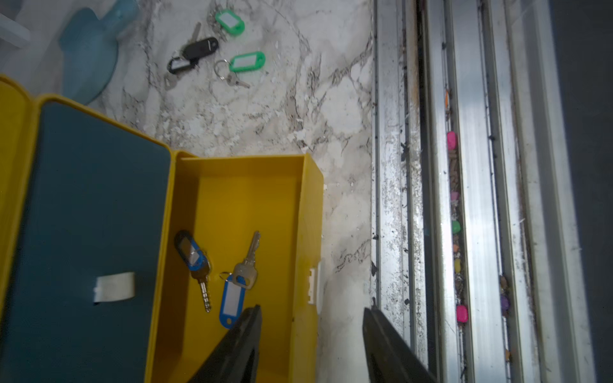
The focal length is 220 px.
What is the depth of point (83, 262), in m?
0.114
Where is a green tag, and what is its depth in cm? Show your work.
Position in the image: (250, 61)
Endpoints: (229, 66), (265, 58)
Size in pixels = √((265 - 229)² + (66 - 58)²) = 37 px
Real size ≈ 4.6 cm
Depth = focal length × real size / size in pixels = 220 × 4.6 / 37 = 27.4 cm
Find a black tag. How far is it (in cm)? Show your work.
Position in the image: (199, 49)
Endpoints: (181, 55), (218, 43)
Size in pixels = √((218 - 181)² + (55 - 43)²) = 39 px
Real size ≈ 5.2 cm
Depth = focal length × real size / size in pixels = 220 × 5.2 / 39 = 29.3 cm
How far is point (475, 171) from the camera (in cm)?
17.8
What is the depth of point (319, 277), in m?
0.200
